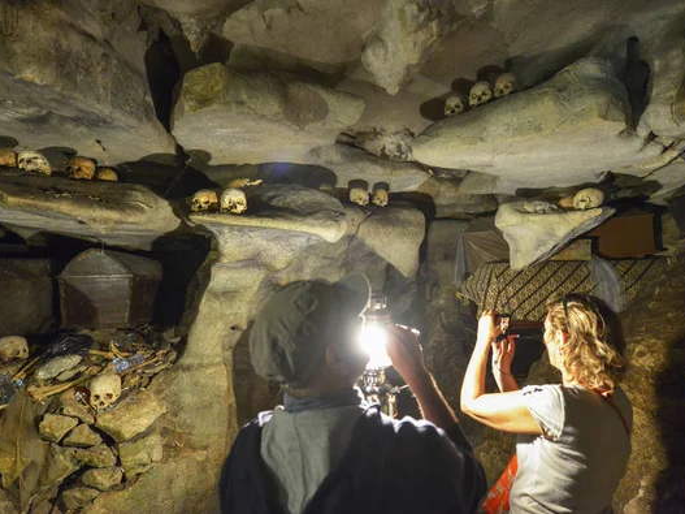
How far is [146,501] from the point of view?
461 cm

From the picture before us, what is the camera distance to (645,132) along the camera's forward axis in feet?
11.0

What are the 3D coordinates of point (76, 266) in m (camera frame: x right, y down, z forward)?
(-3.49, 0.12, 4.61)

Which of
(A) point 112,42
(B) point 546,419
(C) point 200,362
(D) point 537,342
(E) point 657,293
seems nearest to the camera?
(B) point 546,419

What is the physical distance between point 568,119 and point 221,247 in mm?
3837

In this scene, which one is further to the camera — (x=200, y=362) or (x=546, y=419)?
(x=200, y=362)

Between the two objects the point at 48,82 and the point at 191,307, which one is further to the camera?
the point at 191,307

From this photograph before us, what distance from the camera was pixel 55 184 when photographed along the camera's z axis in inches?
145

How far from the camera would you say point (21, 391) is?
4.09 metres

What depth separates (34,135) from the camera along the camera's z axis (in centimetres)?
383

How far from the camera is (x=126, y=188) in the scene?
4.12 metres

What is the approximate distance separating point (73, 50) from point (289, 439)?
340 cm

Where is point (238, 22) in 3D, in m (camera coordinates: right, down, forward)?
(-0.94, -2.11, 3.26)

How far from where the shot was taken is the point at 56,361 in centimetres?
433

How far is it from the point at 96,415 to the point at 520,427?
4774 millimetres

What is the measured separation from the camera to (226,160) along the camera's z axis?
4.68 meters

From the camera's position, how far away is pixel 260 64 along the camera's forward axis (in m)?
3.60

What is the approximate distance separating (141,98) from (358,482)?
3.91 metres

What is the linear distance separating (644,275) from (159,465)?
684 centimetres

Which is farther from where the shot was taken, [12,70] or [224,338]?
[224,338]

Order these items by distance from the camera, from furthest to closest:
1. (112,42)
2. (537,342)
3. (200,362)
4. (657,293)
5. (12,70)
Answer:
(537,342), (200,362), (657,293), (112,42), (12,70)

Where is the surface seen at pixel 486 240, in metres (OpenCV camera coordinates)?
(2.25, -0.27, 5.87)

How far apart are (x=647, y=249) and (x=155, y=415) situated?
270 inches
